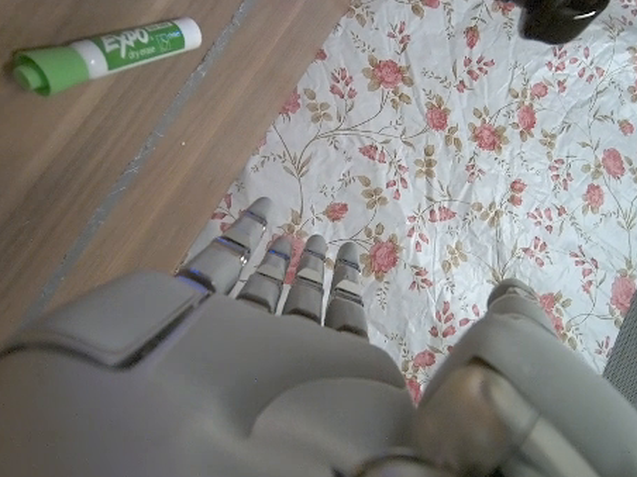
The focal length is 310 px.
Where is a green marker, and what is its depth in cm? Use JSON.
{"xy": [99, 55], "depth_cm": 16.9}
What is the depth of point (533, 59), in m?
0.674
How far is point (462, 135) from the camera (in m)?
0.632
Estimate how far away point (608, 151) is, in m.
0.689
